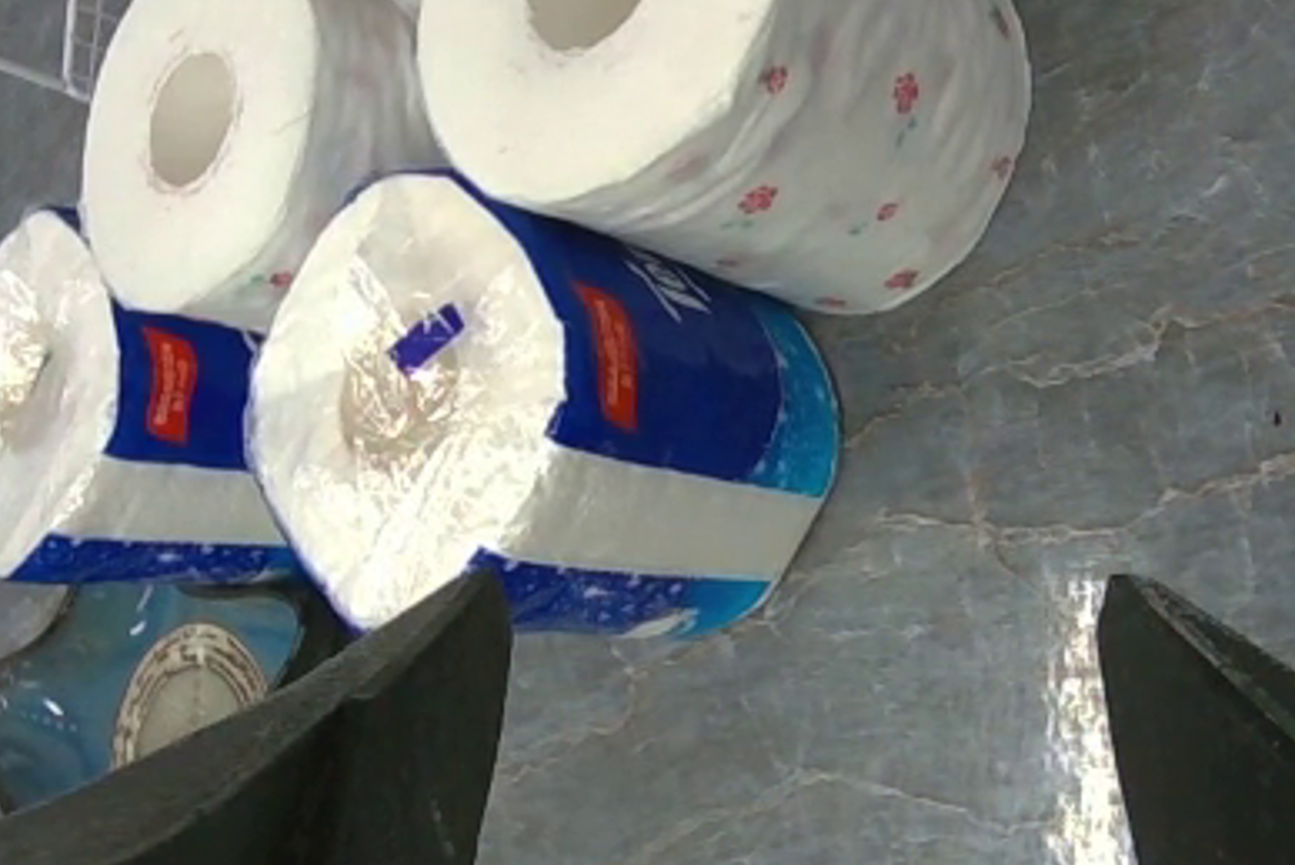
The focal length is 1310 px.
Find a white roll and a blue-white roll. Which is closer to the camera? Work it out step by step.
White roll: at (702, 45), depth ≈ 25.8 cm
Blue-white roll: at (85, 412), depth ≈ 36.5 cm
Comparison: 25.8 < 36.5
Closer: white roll
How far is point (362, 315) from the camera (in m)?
0.30
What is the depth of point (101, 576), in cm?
39.5
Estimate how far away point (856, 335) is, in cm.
36.7
